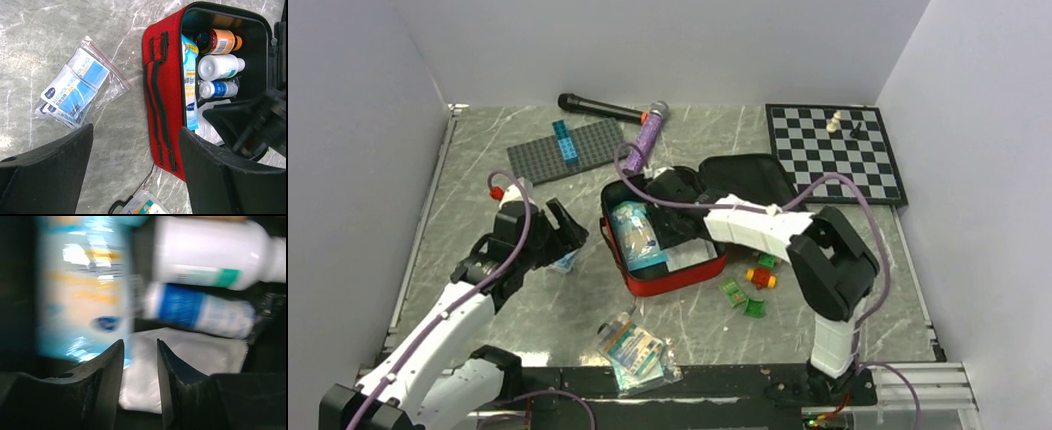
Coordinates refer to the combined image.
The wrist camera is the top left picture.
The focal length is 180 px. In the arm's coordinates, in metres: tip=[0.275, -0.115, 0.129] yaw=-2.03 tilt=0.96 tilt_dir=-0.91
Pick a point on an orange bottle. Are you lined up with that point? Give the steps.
Orange bottle: pixel (221, 41)
Going straight down, the gripper lands at: (94, 116)
Offset right in the image ≈ 0.197 m
Offset up in the image ≈ 0.125 m
Image right, in the arm's axes = (cos(yaw), sin(yaw)) = (cos(-2.03), sin(-2.03)) = (-0.443, -0.896)
Image up, in the arm's axes = (-sin(yaw), cos(yaw)) = (0.896, -0.443)
Move = offset right · image right + offset up · image up = 0.197 · (-0.443, -0.896) + 0.125 · (0.896, -0.443) = (0.025, -0.232) m
Goal = tip + move = (0.275, -0.115) + (0.025, -0.232) = (0.300, -0.347) m
Distance to move = √(0.025² + (-0.232)²) = 0.233 m
Lined up (within 0.02 m)? 0.233 ≥ 0.02, so no
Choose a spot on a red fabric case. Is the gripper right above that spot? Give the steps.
Red fabric case: pixel (163, 89)
Going straight down, the gripper lands at: (94, 116)
Offset right in the image ≈ 0.070 m
Offset up in the image ≈ 0.039 m
Image right, in the arm's axes = (cos(yaw), sin(yaw)) = (cos(-2.03), sin(-2.03)) = (-0.443, -0.896)
Image up, in the arm's axes = (-sin(yaw), cos(yaw)) = (0.896, -0.443)
Move = offset right · image right + offset up · image up = 0.070 · (-0.443, -0.896) + 0.039 · (0.896, -0.443) = (0.004, -0.080) m
Goal = tip + move = (0.275, -0.115) + (0.004, -0.080) = (0.279, -0.195) m
Distance to move = √(0.004² + (-0.080)²) = 0.080 m
Lined up (within 0.02 m)? 0.080 ≥ 0.02, so no
